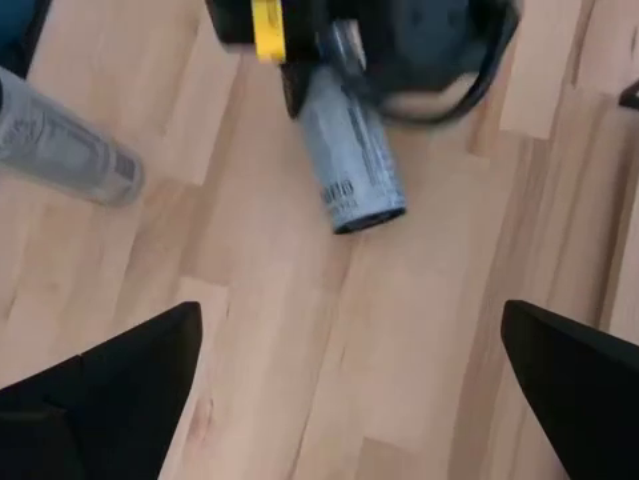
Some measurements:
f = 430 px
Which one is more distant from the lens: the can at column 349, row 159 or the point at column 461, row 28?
The can at column 349, row 159
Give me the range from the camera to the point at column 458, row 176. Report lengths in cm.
~35.9 centimeters
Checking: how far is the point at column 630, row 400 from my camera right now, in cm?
~7.0 centimeters
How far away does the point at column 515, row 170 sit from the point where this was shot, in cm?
~35.5 centimeters
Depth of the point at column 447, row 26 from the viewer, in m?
~0.198 meters
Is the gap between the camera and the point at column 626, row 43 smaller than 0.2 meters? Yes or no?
No
